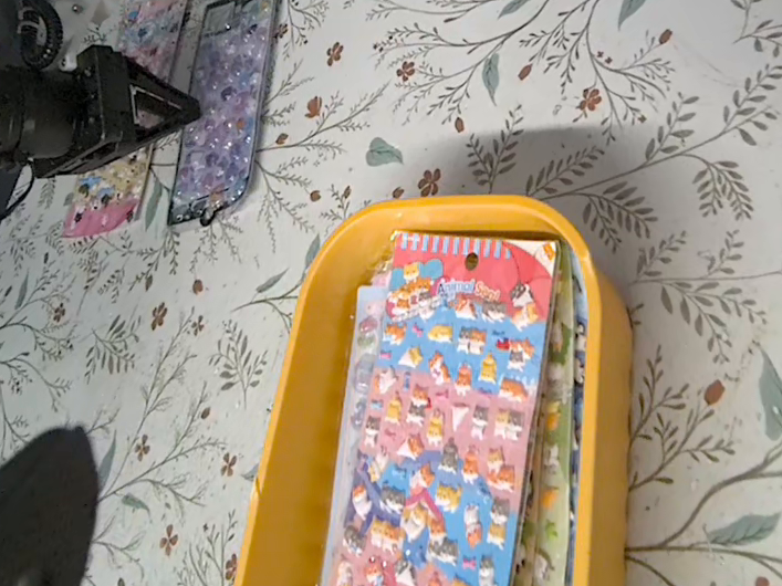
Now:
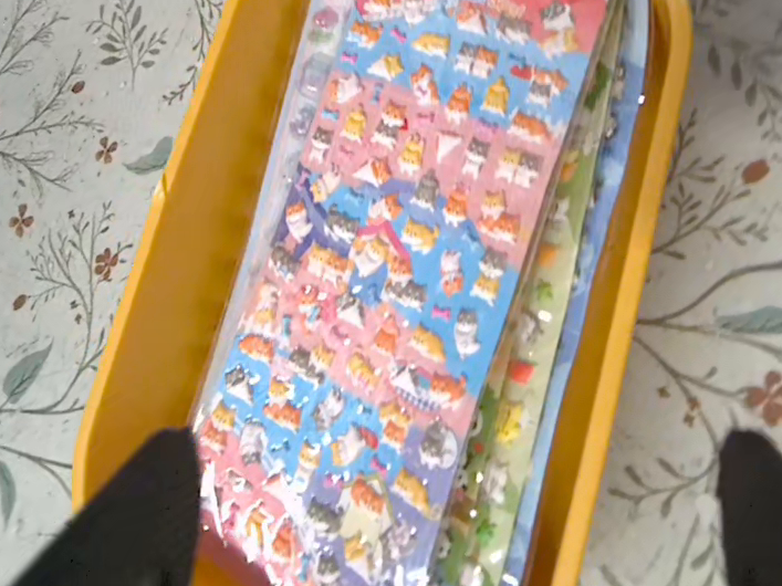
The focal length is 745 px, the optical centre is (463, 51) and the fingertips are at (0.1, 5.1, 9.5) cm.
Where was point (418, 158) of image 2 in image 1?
[440, 430]
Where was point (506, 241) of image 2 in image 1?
[506, 489]
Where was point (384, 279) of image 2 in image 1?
[426, 540]
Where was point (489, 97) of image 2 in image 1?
[483, 370]
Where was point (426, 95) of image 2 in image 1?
[440, 376]
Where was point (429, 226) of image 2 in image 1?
[453, 487]
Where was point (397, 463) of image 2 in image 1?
out of view
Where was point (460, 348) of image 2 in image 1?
out of view
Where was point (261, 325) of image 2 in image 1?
out of view
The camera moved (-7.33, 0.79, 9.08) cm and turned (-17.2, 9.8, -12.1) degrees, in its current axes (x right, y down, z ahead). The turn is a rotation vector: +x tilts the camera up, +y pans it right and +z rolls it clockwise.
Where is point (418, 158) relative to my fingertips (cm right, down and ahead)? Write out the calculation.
Match in image 1: (440, 430)
Lens distortion: small
With the camera's turn undone = (440, 430) rotated by (17.2, -9.8, 12.1) degrees = (267, 162)
Parallax in x = 267 - 418 = -151 px
Pixels from centre = 267 - 463 = -196 px
Depth = (focal length × move right - pixels from centre × move ahead) / parallax = (745 × (-7.33) - (-196) × 9.08) / (-151) = (-5460.85 - (-1779.68)) / (-151) = -3681.17 / (-151) = 24.4 cm
Right of the camera ≈ -1.5 cm
Down from the camera ≈ 3.3 cm
Offset = (right, down, depth) - fingertips = (-1.5, 3.3, 24.4) - (0.1, 5.1, 9.5) = (-1.6, -1.8, 14.9) cm
Between the fingers? no
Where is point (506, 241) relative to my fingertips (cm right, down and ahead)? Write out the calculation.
Match in image 1: (506, 489)
Lens distortion: small
With the camera's turn undone = (506, 489) rotated by (17.2, -9.8, 12.1) degrees = (319, 218)
Parallax in x = 319 - 506 = -187 px
Pixels from centre = 319 - 463 = -144 px
Depth = (focal length × move right - pixels from centre × move ahead) / parallax = (745 × (-7.33) - (-144) × 9.08) / (-187) = (-5460.85 - (-1307.52)) / (-187) = -4153.33 / (-187) = 22.2 cm
Right of the camera ≈ 1.3 cm
Down from the camera ≈ 5.3 cm
Offset = (right, down, depth) - fingertips = (1.3, 5.3, 22.2) - (0.1, 5.1, 9.5) = (1.2, 0.2, 12.7) cm
Between the fingers? no
